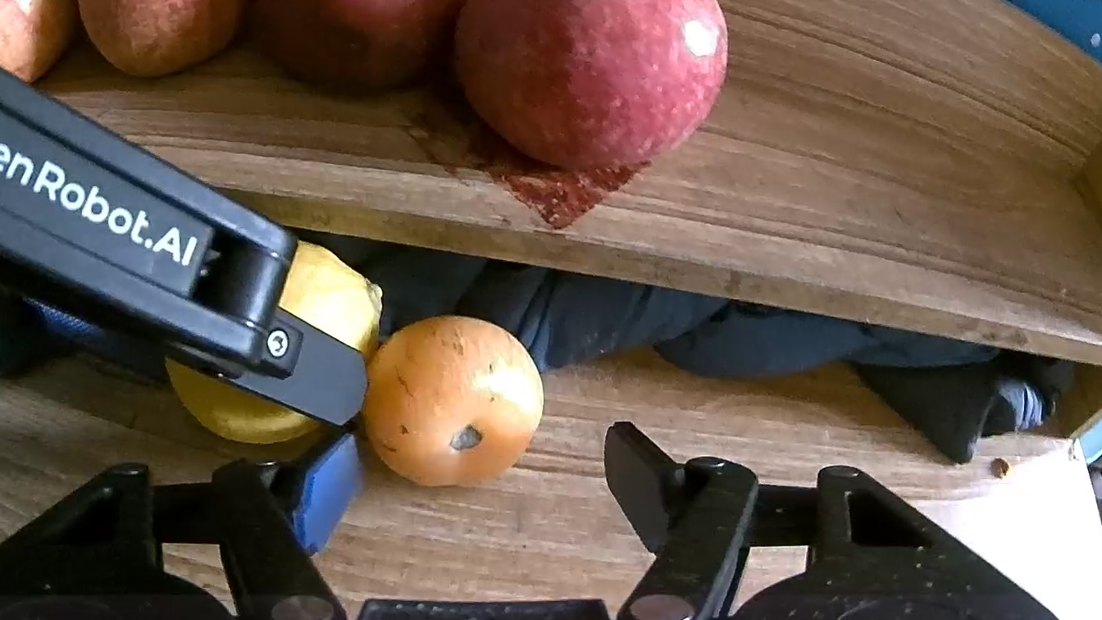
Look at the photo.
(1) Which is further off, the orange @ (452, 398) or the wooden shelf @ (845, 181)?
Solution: The wooden shelf
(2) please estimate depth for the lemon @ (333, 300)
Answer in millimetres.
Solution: ~149 millimetres
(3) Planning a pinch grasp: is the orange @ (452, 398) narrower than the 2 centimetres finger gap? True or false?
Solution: False
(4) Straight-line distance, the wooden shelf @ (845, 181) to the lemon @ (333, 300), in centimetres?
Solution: ~15.7 centimetres
